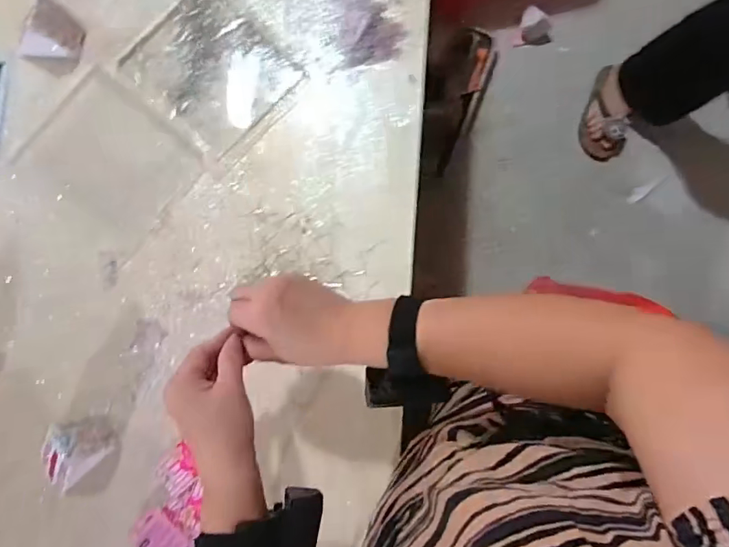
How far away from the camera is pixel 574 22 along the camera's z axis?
1.282 metres

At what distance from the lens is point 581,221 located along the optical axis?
1394 mm

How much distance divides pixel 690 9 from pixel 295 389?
1.265 metres

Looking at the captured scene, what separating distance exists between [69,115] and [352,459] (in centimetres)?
56.6

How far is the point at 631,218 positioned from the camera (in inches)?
53.30

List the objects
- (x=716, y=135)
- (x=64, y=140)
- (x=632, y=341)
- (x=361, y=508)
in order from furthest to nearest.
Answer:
(x=716, y=135)
(x=64, y=140)
(x=361, y=508)
(x=632, y=341)

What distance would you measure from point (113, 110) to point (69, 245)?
183 mm

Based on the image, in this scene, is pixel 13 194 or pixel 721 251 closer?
pixel 13 194

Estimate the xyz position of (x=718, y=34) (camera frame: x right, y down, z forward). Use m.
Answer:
(0.817, -0.556, 1.187)

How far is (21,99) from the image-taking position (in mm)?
645

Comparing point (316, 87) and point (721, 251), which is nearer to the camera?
point (316, 87)

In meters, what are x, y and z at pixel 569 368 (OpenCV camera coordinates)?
(0.131, 0.061, 0.333)

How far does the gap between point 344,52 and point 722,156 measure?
1183 mm

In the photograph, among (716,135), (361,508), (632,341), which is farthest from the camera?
(716,135)

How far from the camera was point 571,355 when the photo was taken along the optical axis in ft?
1.082

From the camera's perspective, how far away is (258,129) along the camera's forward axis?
0.623 meters

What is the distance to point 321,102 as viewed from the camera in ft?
2.055

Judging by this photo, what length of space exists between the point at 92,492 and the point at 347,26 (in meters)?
0.648

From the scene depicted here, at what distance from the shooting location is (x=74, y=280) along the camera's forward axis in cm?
62.7

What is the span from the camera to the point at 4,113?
2.123ft

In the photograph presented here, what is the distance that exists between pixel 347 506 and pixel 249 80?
20.74 inches

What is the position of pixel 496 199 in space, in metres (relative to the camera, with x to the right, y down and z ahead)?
(0.339, -0.195, 1.322)

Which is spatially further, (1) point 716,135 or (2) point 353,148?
(1) point 716,135
